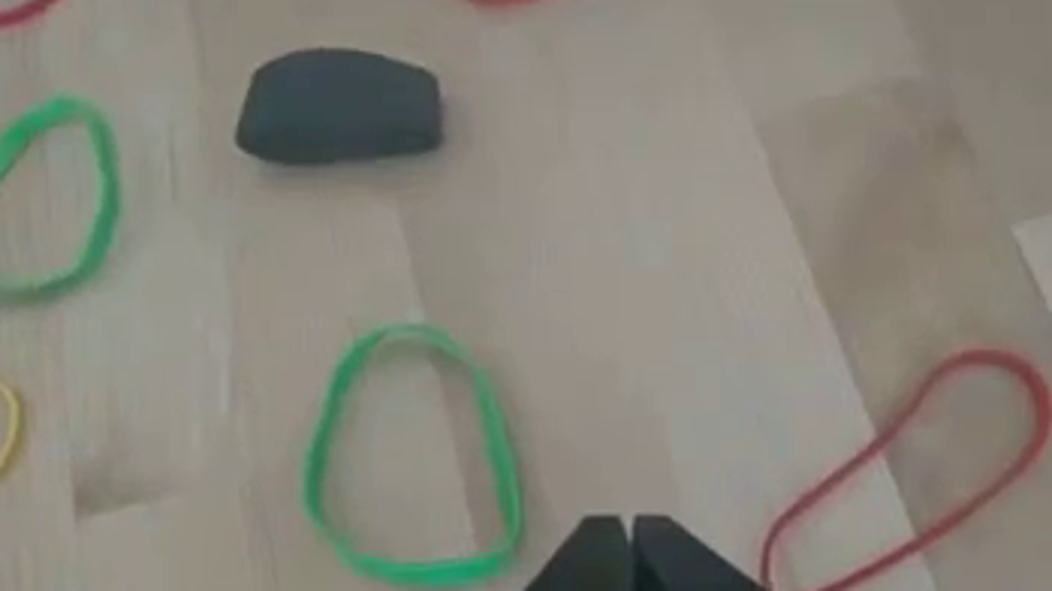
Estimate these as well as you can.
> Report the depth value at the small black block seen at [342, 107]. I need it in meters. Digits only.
0.248
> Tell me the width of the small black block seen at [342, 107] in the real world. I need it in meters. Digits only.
0.027
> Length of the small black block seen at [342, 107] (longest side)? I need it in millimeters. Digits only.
50
